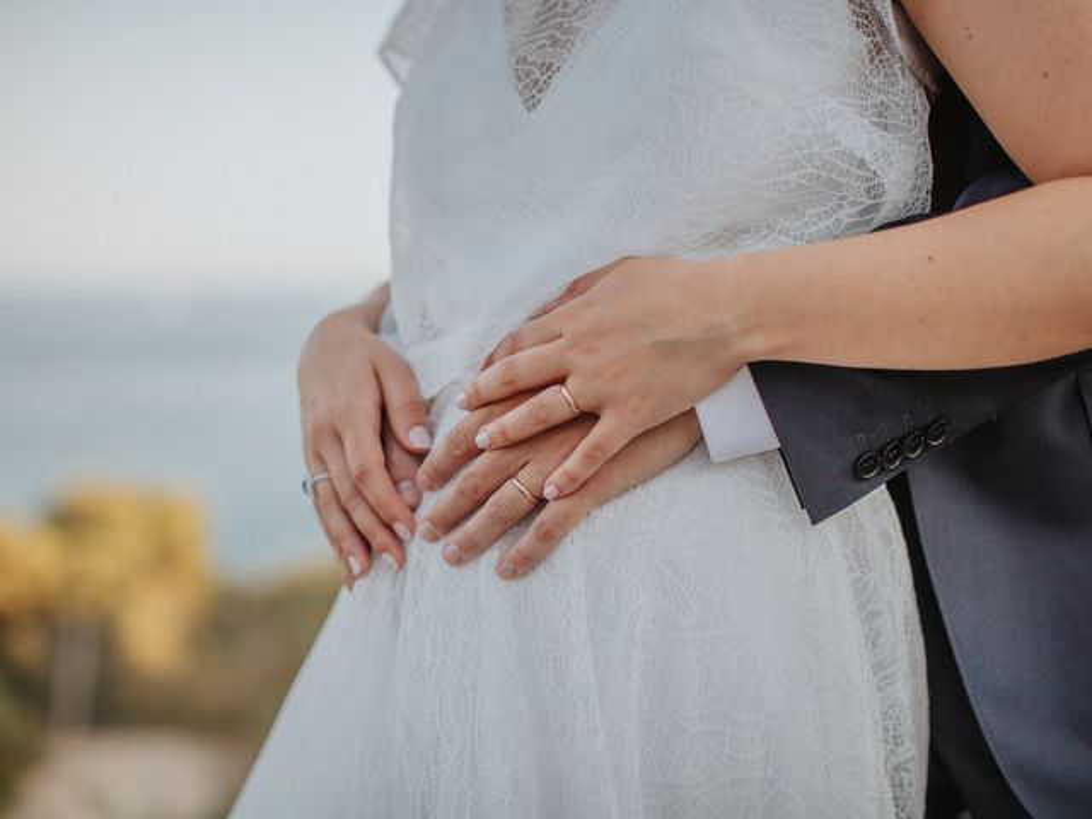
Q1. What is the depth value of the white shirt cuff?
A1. 0.942 meters

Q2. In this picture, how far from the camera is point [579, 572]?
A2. 0.939 meters

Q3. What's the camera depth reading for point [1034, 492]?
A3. 0.998 meters

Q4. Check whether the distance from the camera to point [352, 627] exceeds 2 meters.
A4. No

